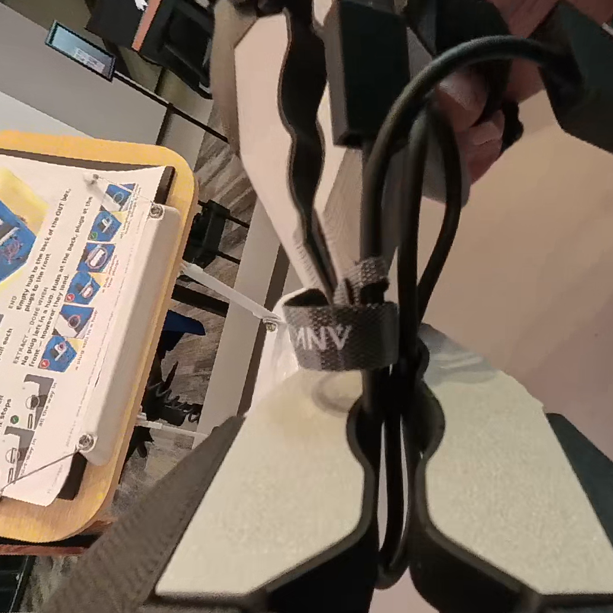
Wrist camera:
- Assess if the spot at (89, 358) is at a larger distance from the camera than the spot at (600, 377).
= Yes
- Does the spot at (283, 475) appear deeper in the image than the spot at (448, 354)?
= No
- Along the viewing direction, how far away is the spot at (192, 66)? Report lengths in inches. Digits only.
= 115.0
- How far into the scene is the spot at (43, 564), counting from the camera? Report lengths in inches. Digits only.
= 204.3
- The spot at (245, 31) — depth? Report lengths in inches. Digits only.
= 6.5
- Quick check: how far is the spot at (89, 358) from the spot at (283, 475)? Report lengths in inches. Digits only.
= 14.3
